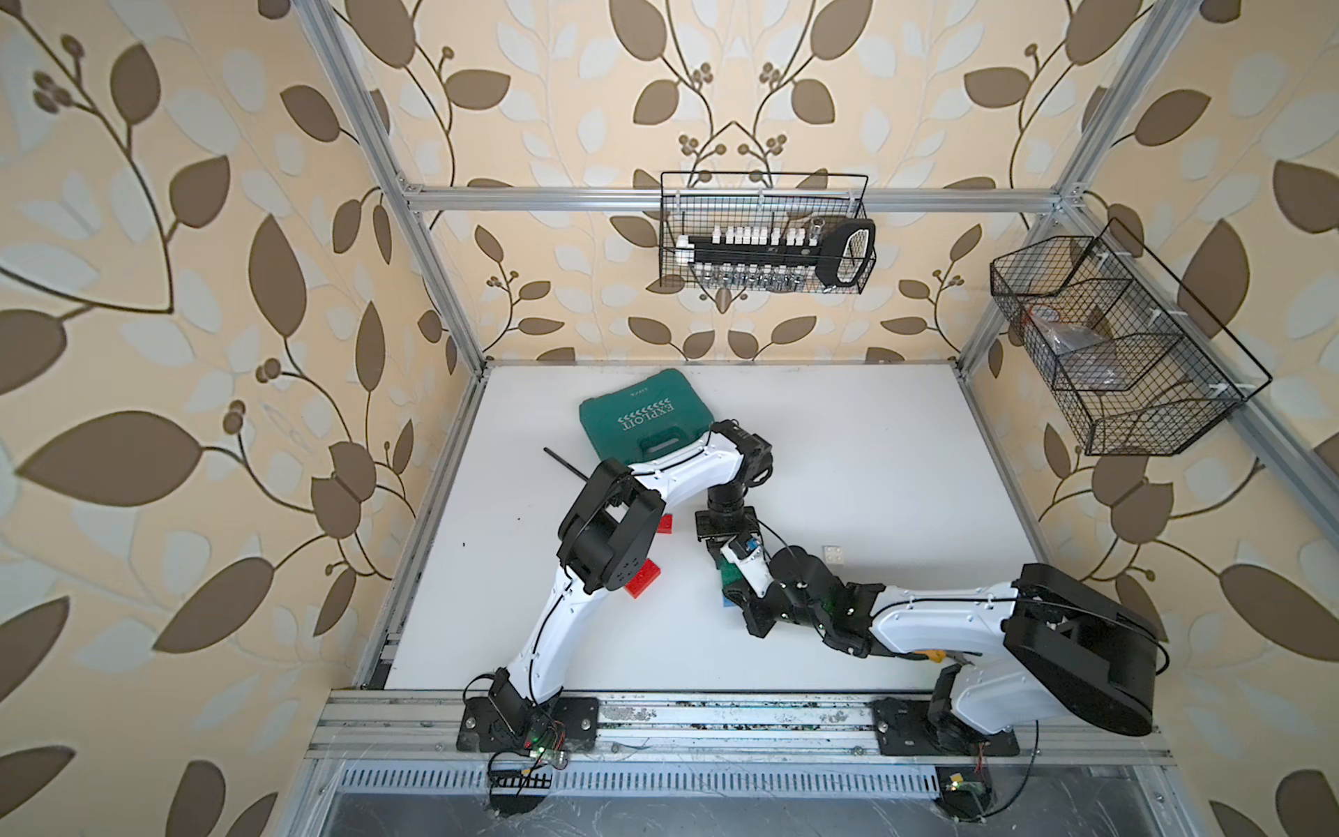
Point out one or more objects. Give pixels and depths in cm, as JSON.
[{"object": "black allen key", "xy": [558, 458], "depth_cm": 106.0}]
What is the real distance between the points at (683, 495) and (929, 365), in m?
0.856
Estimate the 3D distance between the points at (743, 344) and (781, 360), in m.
0.105
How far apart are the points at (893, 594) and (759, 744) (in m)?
0.323
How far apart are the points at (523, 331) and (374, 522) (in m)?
0.516
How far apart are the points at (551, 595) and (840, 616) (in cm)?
36.2
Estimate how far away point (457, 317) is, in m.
1.142
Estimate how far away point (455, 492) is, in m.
1.030
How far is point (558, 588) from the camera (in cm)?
60.9
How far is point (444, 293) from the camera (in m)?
1.093
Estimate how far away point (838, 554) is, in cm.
90.9
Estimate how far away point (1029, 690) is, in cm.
51.7
